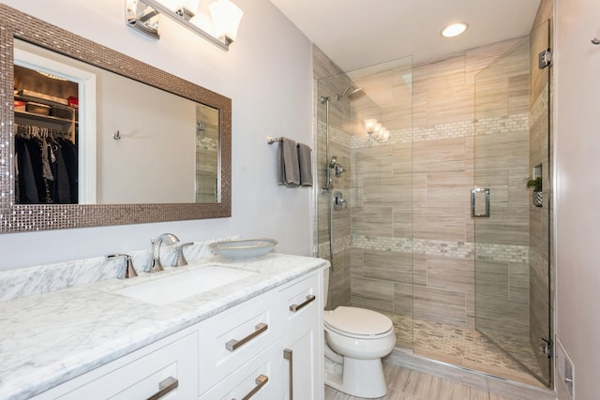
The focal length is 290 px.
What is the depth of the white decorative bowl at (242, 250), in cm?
138.9
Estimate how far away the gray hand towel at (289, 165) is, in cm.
193.6
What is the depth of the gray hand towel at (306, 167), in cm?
208.0
